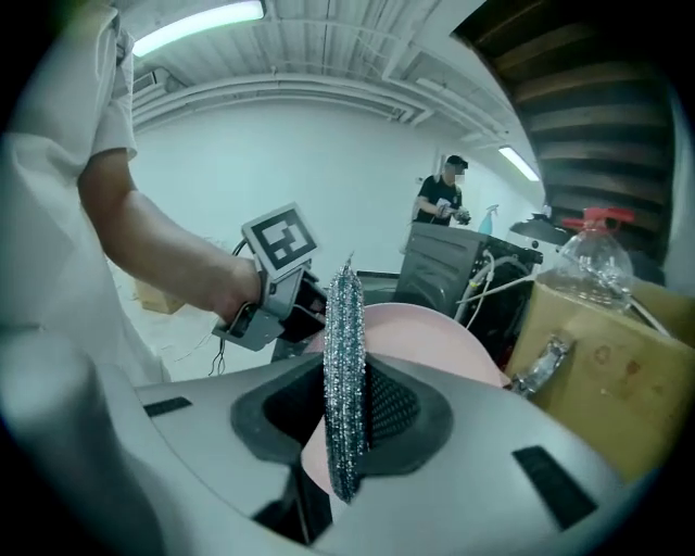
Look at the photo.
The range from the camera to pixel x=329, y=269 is 2.27 meters.
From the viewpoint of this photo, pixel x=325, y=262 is 2.22 meters away.
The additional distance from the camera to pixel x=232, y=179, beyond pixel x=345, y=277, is 1.54 meters.
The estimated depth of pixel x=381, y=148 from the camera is 1.79 meters.
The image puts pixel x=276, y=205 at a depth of 1.86 meters.
